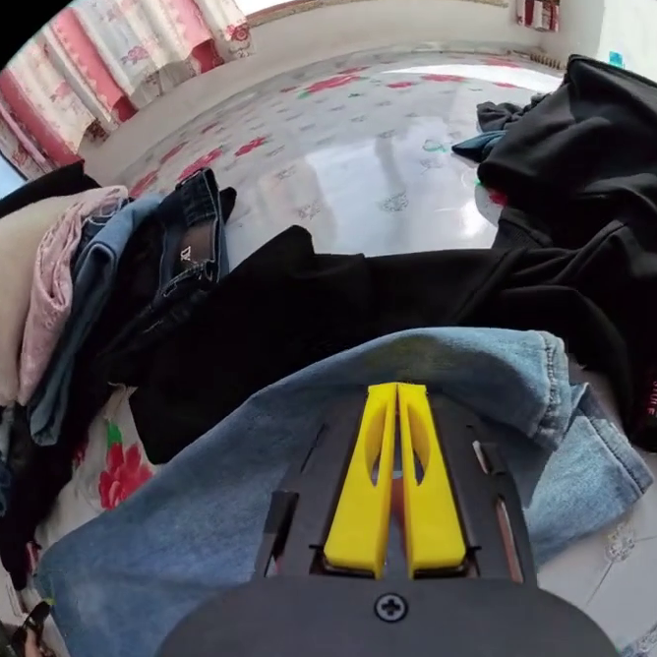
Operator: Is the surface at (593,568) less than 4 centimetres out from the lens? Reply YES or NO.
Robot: NO
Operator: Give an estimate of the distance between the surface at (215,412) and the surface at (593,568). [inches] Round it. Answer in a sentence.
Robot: The straight-line distance between the surface at (215,412) and the surface at (593,568) is 15 inches.
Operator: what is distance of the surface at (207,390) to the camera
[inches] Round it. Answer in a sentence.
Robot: The surface at (207,390) has a depth from the camera of 11 inches.
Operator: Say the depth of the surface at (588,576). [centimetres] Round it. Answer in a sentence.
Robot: The surface at (588,576) lies at roughly 9 centimetres from the camera.
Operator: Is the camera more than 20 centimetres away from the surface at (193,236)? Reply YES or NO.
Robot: YES
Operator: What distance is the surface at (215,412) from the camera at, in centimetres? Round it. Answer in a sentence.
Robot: The surface at (215,412) is at a depth of 27 centimetres.
